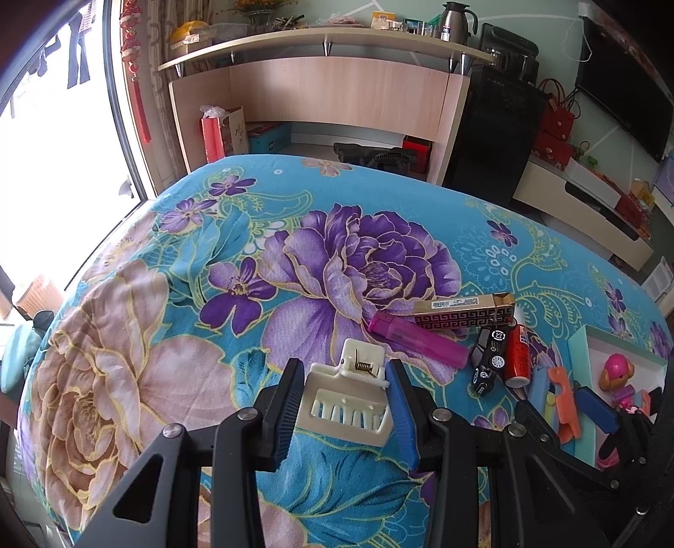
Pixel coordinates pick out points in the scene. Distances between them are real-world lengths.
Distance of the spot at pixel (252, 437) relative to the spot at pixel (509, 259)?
0.301 m.
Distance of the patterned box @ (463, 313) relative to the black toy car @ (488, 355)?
0.037 m.
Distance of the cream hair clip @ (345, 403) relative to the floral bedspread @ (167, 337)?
0.153 m.
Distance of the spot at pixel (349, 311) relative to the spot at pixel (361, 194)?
0.176 m.
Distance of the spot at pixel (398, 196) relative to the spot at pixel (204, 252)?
0.240 m.
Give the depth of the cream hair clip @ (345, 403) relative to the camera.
0.118 m.
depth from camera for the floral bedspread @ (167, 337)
0.173 m.
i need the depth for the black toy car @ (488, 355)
0.157 m.
